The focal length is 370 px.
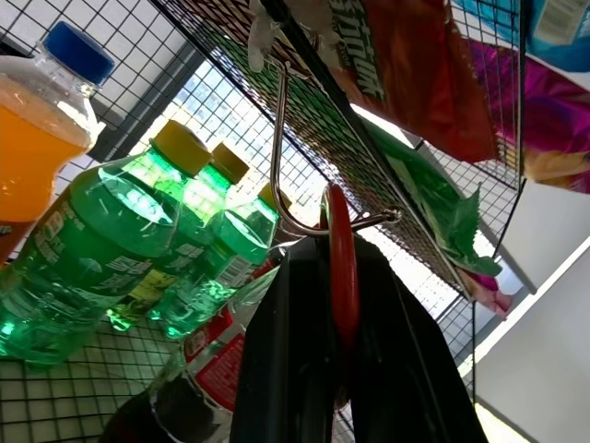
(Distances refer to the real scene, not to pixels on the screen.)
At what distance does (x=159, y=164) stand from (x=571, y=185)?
1.125 feet

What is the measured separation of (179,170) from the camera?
0.206 meters

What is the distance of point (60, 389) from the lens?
0.209 meters

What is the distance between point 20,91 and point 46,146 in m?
0.025

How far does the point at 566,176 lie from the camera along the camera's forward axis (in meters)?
0.314

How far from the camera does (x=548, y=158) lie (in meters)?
0.304

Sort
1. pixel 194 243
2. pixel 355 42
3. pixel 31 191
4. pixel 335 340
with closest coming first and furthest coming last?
pixel 335 340, pixel 355 42, pixel 31 191, pixel 194 243

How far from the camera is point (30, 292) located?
0.193 metres

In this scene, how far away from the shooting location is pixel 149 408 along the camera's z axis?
0.203m

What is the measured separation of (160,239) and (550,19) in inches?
10.21

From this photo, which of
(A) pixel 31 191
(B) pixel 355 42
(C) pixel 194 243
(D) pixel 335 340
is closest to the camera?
(D) pixel 335 340

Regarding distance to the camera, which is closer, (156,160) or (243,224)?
(156,160)

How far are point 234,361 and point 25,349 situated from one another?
0.120m

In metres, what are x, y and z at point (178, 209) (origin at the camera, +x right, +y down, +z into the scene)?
(-0.072, -0.008, 0.223)

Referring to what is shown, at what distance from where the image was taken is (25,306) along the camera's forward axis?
194mm

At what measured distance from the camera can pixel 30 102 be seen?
0.165 metres

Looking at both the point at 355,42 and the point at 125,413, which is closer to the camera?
the point at 355,42

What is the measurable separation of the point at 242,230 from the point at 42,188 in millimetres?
158

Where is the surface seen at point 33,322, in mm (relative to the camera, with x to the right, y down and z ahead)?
(-144, 55, 196)

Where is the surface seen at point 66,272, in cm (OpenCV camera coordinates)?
(-12.0, 2.6, 18.8)

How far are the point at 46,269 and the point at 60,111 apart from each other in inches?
3.22

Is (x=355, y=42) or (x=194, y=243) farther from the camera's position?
(x=194, y=243)

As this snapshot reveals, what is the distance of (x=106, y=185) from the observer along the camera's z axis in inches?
7.51
